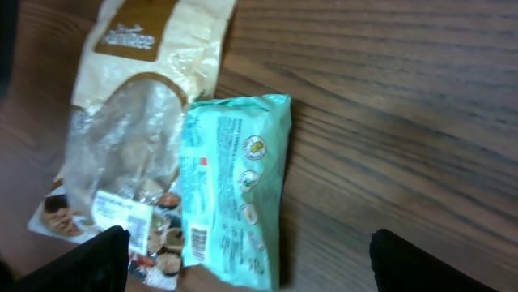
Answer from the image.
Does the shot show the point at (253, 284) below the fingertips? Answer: Yes.
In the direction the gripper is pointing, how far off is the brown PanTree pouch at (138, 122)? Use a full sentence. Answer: Counting only the direction the gripper points, the brown PanTree pouch at (138, 122) is ahead of the jaw tips by 11.6 centimeters.
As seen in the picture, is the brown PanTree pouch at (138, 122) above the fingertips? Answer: Yes.
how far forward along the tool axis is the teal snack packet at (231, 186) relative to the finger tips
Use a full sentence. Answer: Projected onto the approach axis, the distance from the fingertips to the teal snack packet at (231, 186) comes to 5.3 centimeters.
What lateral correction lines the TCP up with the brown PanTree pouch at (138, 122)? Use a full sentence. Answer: The lateral move that lines the hand up with the brown PanTree pouch at (138, 122) is 9.0 centimeters left.
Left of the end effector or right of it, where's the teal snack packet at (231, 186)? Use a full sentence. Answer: From the hand's current position, the teal snack packet at (231, 186) is to the left.
